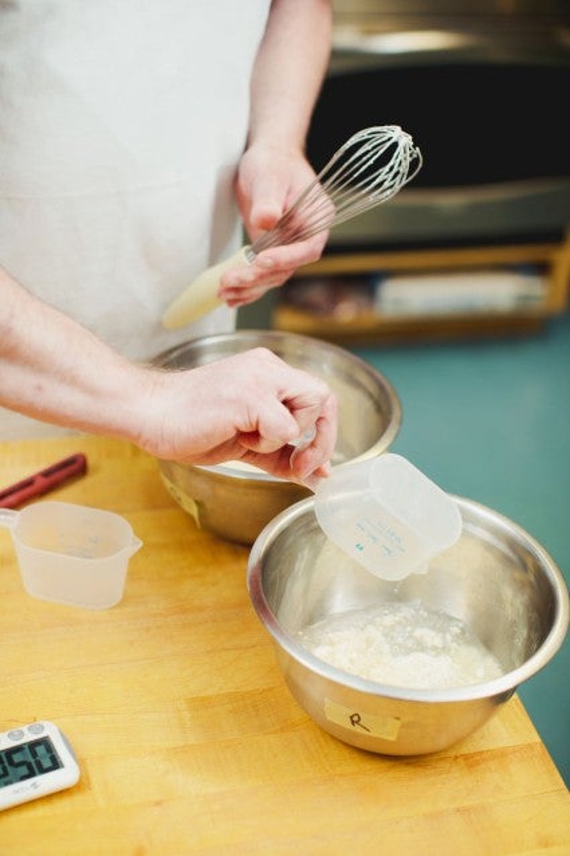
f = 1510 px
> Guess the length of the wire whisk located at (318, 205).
27 cm.
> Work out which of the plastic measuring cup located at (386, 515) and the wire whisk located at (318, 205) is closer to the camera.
The plastic measuring cup.
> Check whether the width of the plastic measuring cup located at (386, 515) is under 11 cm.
Yes.
